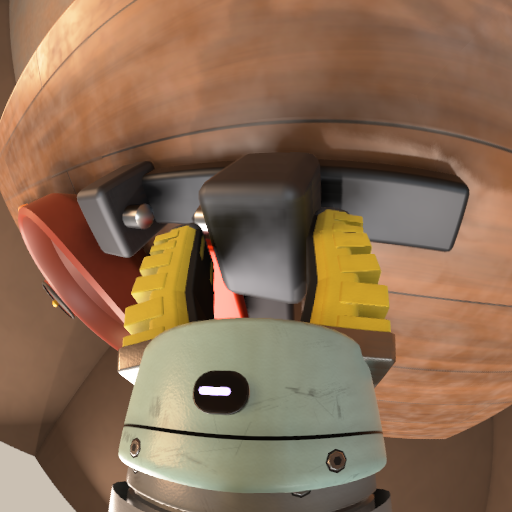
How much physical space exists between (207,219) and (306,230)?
0.05 meters

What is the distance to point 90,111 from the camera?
0.595ft

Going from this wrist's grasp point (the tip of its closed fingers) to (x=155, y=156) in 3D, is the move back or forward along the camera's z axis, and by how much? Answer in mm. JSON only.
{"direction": "forward", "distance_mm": 75}

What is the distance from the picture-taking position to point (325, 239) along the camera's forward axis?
9.1cm

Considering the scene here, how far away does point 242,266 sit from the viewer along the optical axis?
11.9 centimetres

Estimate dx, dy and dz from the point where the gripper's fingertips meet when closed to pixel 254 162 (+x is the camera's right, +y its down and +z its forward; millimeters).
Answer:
(-2, -46, -3)

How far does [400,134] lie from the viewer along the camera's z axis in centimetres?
11.4

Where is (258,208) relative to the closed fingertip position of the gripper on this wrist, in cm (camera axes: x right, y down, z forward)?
(0.0, -1.7, -2.5)

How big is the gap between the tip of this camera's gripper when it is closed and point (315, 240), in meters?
0.03

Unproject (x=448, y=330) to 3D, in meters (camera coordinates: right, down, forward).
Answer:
(0.205, 0.079, 0.186)

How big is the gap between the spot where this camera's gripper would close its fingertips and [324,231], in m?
0.04

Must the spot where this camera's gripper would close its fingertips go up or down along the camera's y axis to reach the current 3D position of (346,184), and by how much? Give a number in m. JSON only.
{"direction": "up", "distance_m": 0.039}

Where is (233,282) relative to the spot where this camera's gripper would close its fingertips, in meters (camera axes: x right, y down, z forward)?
(-0.013, 0.016, 0.011)

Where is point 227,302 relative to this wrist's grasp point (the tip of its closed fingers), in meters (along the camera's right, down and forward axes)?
(-0.022, 0.036, 0.052)

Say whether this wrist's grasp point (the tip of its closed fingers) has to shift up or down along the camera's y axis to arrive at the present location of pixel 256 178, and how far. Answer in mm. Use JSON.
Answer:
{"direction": "up", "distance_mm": 30}

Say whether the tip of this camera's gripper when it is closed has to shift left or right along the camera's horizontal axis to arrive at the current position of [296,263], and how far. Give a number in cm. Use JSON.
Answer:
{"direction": "right", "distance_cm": 1.7}

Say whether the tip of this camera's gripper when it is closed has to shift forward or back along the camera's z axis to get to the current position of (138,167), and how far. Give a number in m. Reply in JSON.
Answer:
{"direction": "forward", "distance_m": 0.063}

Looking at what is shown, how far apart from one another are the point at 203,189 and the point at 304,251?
0.05 m

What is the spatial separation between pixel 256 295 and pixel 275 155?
78 millimetres

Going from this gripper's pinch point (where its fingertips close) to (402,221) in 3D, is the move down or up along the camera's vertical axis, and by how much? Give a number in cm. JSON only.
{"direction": "up", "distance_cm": 1.9}
